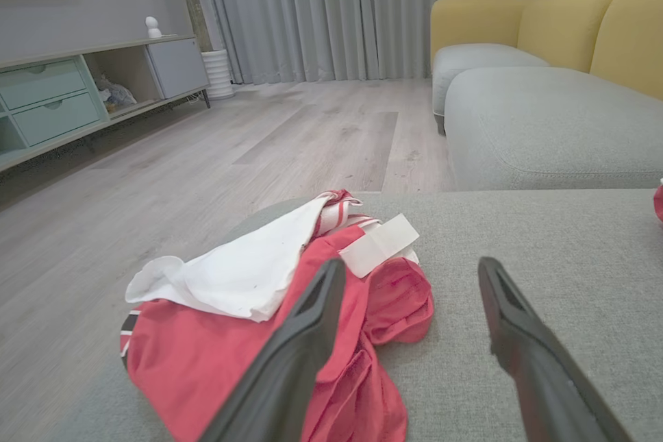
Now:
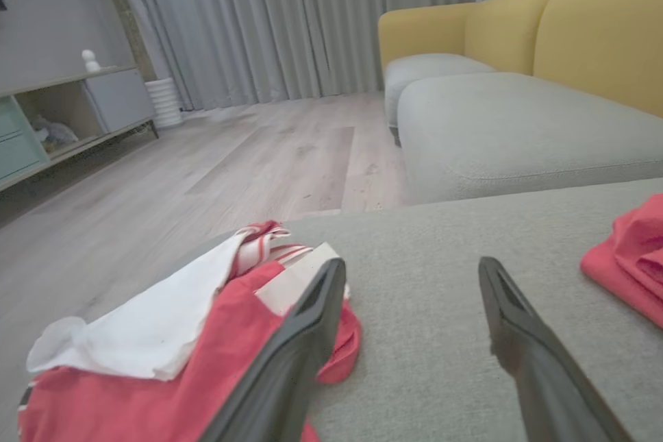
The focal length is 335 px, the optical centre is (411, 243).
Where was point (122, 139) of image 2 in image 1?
[175, 106]
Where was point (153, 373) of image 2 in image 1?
[250, 313]
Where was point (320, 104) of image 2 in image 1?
[366, 87]
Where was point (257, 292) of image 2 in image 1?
[340, 252]
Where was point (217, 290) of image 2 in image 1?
[303, 246]
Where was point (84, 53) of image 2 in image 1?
[148, 19]
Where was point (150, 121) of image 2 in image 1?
[203, 91]
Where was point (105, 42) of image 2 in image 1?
[167, 10]
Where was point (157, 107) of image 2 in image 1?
[210, 78]
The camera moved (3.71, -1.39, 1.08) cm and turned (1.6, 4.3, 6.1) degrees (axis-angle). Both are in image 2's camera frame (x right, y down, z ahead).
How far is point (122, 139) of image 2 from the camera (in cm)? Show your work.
Match in image 1: (175, 106)
Lens distortion: too large to triangulate
Depth ≈ 248.0 cm
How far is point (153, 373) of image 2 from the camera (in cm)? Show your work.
Match in image 1: (250, 313)
Lens distortion: too large to triangulate
Depth ≈ 18.2 cm
